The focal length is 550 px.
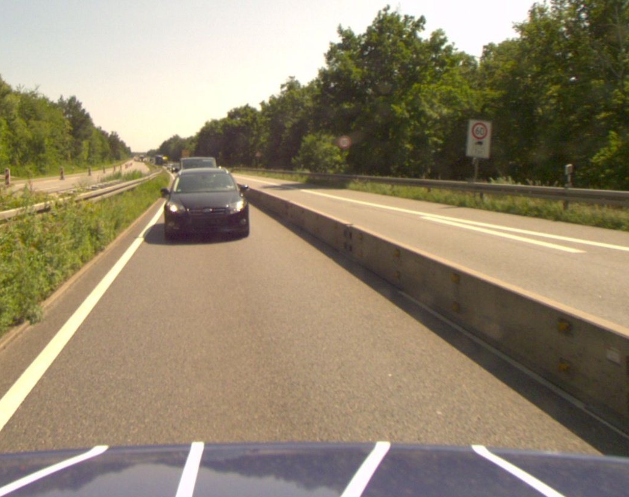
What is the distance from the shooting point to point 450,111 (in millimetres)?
34538

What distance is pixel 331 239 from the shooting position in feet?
32.9

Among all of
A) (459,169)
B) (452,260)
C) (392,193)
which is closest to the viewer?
(452,260)

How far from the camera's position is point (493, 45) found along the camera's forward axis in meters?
54.1

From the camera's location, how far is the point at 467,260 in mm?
9860

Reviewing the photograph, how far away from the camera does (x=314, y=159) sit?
5476 cm

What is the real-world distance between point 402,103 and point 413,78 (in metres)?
2.81

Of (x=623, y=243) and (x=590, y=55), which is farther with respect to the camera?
(x=590, y=55)

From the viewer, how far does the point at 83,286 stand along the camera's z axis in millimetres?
7324

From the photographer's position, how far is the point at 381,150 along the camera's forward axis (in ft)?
115

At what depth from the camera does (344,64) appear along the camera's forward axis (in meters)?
33.8

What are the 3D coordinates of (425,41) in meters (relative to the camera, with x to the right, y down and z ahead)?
(6.65, -13.19, 35.54)

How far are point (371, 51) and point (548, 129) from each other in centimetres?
1199

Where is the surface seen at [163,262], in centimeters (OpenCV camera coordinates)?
(-268, 26, 930)

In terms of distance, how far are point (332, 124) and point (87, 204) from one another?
101 feet

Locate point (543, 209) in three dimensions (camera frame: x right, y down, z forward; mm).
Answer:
(5578, -1118, 15596)

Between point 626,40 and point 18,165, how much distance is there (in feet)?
202

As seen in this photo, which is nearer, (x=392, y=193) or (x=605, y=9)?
(x=392, y=193)

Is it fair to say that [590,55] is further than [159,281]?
Yes

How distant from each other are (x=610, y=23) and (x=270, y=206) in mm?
26203

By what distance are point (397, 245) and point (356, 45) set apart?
29577 millimetres

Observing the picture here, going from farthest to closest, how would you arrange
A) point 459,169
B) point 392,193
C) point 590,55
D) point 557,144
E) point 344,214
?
1. point 459,169
2. point 590,55
3. point 557,144
4. point 392,193
5. point 344,214

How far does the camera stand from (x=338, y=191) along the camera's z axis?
2951 cm
